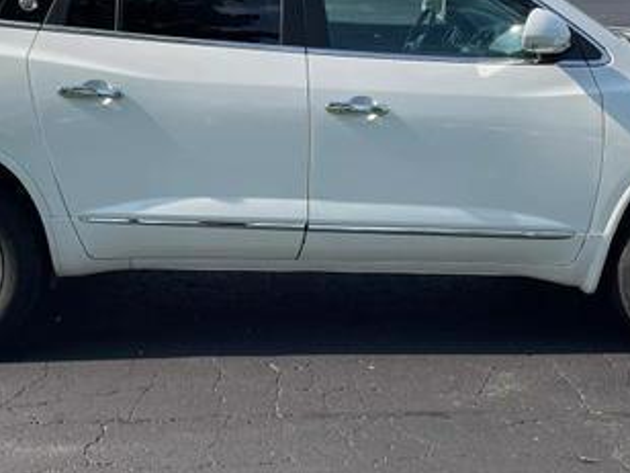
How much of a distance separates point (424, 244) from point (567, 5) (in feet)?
3.89

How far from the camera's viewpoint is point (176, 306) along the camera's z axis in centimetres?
504

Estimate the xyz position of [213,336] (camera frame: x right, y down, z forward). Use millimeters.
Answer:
(-452, 445, 4680)

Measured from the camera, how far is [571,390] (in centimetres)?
425

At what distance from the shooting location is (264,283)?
537 centimetres

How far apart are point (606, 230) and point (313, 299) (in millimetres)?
1483

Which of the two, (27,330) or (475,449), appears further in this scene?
(27,330)

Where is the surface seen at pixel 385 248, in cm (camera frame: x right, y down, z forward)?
(29, 5, 429)

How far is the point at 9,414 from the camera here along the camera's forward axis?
393 centimetres

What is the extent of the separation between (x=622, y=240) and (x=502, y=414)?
983 millimetres

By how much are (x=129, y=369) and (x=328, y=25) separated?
1.63m

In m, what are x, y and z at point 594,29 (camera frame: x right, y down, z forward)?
(1.17, -0.86, 4.36)

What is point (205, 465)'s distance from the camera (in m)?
3.59

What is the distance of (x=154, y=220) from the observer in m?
4.18

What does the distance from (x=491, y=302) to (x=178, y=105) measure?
2.00 m

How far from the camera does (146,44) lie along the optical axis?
4083 millimetres

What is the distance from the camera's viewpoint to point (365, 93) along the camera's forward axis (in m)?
4.11

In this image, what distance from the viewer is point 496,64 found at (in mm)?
4203

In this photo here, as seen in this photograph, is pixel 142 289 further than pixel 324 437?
Yes

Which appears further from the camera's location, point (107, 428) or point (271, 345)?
point (271, 345)

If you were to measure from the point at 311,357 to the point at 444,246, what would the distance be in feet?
2.44
